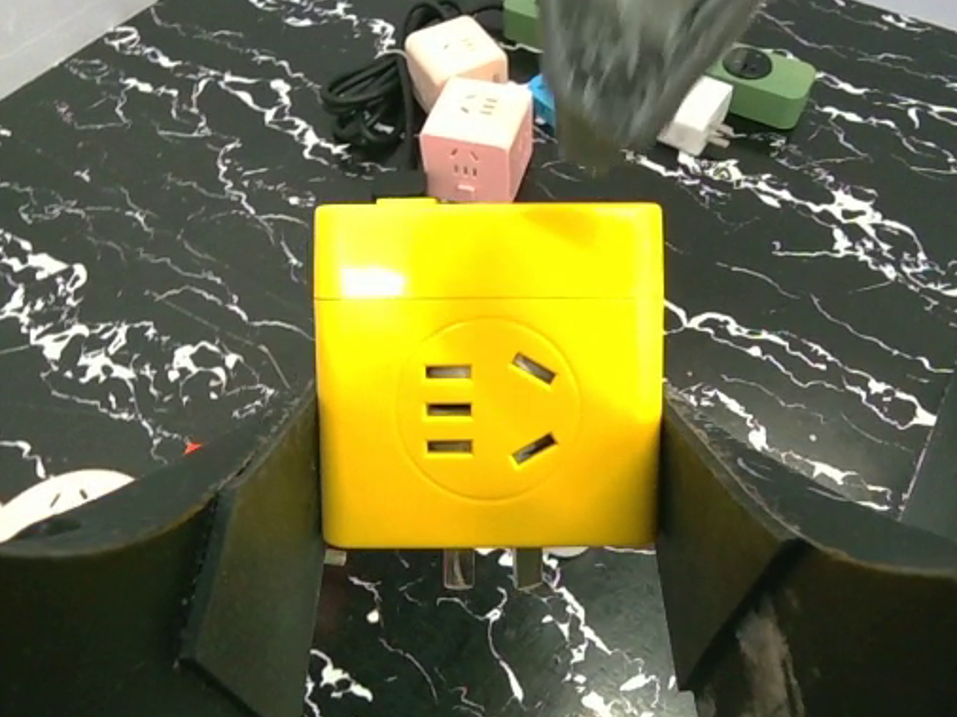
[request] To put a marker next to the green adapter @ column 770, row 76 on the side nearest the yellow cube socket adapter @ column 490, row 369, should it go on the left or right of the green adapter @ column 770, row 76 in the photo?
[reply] Left.
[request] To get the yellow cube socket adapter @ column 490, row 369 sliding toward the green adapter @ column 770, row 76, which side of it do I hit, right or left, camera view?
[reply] Left.
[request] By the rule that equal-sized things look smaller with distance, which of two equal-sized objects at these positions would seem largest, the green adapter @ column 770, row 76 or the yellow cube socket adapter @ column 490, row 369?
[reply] The yellow cube socket adapter.
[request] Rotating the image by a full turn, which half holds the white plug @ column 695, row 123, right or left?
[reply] Right.
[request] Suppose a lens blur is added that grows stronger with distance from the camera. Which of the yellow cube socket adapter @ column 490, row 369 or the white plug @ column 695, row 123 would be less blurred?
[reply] The yellow cube socket adapter.
